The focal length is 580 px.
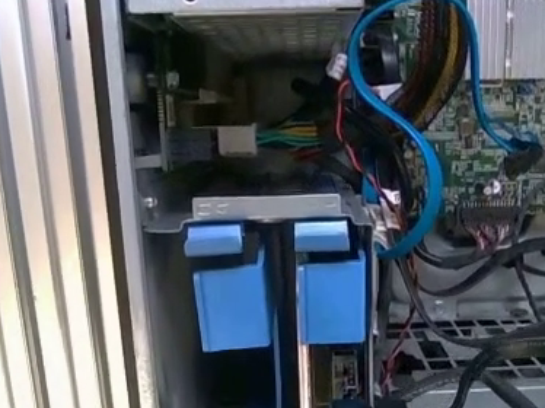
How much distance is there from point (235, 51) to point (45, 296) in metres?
0.196

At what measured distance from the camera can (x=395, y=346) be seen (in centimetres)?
28.5

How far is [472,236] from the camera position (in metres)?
0.302

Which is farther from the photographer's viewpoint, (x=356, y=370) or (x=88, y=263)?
(x=88, y=263)

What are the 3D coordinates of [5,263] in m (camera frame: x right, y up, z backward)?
(-0.156, -0.035, -0.347)

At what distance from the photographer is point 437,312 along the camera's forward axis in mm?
322

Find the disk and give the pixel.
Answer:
(322, 397)

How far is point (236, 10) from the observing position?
15.7 centimetres

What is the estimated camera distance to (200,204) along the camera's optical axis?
0.174 metres

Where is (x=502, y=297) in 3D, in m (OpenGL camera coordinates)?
(0.133, -0.054, -0.322)

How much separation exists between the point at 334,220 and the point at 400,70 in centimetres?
13.1

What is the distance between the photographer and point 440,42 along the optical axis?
0.752 feet

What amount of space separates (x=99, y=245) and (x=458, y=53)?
0.225 metres

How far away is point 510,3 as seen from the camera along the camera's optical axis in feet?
0.918

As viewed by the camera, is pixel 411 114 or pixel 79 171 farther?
pixel 79 171

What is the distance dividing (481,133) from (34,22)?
246mm

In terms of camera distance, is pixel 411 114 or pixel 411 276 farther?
pixel 411 276

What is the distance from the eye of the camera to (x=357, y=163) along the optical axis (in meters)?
0.256
